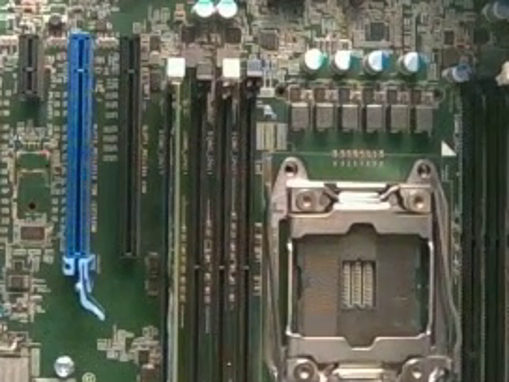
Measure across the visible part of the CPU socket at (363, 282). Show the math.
True span ≈ 7.8 cm
Edges: (264, 282), (450, 282)
Span in the image = 450 - 264 = 186 px
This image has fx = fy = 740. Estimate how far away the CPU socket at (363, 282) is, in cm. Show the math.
Depth = focal length * true span / span in the image = 740 * 7.8 / 186 = 31.0 cm
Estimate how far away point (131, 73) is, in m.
0.303
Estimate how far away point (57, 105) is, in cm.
30.9
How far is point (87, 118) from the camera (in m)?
0.302
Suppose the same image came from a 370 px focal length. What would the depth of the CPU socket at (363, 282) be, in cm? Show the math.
Depth = focal length * true span / span in the image = 370 * 7.8 / 186 = 15.5 cm
